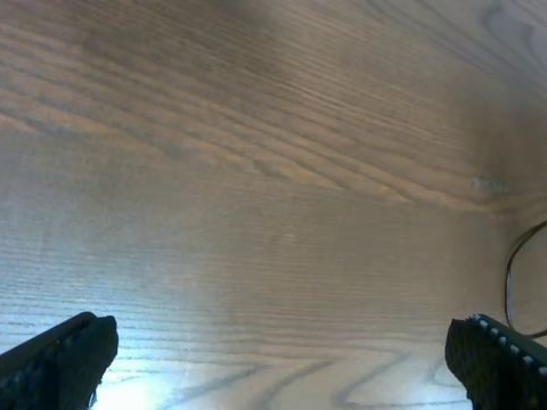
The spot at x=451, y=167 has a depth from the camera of 46cm.
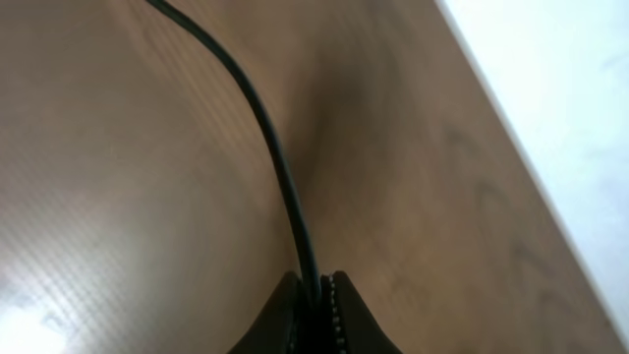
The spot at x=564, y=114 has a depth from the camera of 39cm.
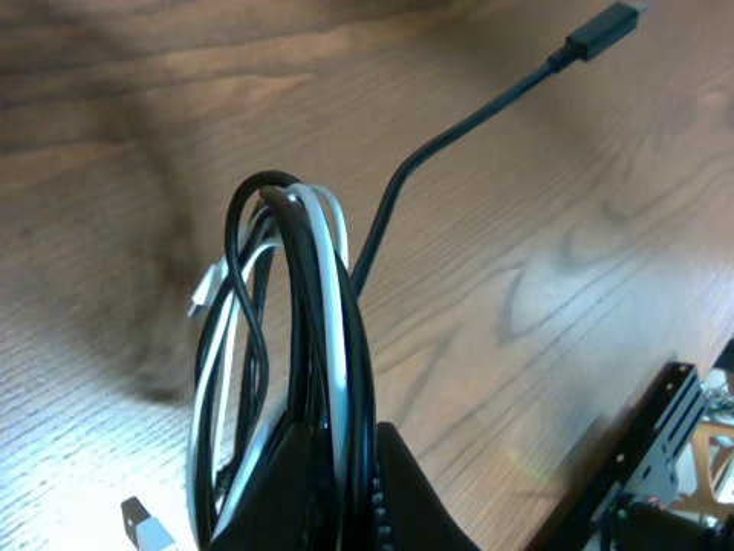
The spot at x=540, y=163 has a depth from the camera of 39cm.
